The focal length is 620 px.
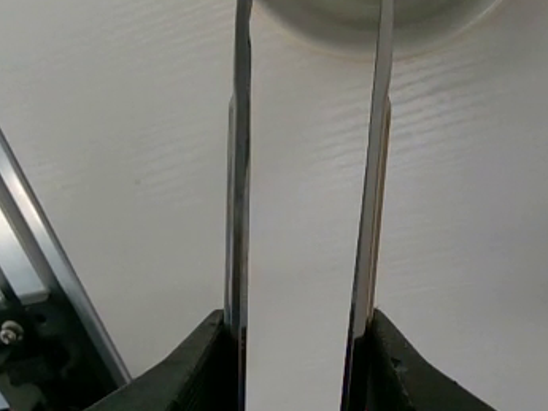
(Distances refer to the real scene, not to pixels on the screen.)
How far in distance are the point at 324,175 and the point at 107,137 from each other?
10.7 centimetres

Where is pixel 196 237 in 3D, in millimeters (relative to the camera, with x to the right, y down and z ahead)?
(-40, 17, 326)

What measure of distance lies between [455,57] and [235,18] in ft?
0.310

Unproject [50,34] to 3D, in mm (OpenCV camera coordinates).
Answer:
(-101, -77, 291)

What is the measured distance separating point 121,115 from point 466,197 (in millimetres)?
168

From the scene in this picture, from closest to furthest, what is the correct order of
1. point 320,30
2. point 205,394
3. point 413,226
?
point 205,394 → point 320,30 → point 413,226

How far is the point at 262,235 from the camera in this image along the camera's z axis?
0.319 meters

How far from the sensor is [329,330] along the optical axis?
338mm

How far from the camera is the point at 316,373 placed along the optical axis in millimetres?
354

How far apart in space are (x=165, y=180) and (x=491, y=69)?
0.161 m

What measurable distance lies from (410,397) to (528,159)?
21.6 centimetres

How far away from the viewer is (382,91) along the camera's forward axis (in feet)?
0.880

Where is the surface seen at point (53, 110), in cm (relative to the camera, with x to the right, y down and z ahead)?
(-10.6, -4.6, 30.8)

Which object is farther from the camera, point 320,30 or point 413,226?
point 413,226

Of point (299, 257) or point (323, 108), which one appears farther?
point (299, 257)

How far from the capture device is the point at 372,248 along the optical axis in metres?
0.308

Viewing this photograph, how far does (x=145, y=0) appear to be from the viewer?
0.276 m

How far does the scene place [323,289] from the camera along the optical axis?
327 mm

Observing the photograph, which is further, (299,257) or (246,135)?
(299,257)

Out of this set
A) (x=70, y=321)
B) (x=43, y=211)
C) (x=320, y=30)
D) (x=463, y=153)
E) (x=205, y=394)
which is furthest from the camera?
(x=70, y=321)

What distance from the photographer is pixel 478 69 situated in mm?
263

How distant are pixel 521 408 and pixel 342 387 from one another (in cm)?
10.3

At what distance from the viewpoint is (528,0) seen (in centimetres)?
24.8
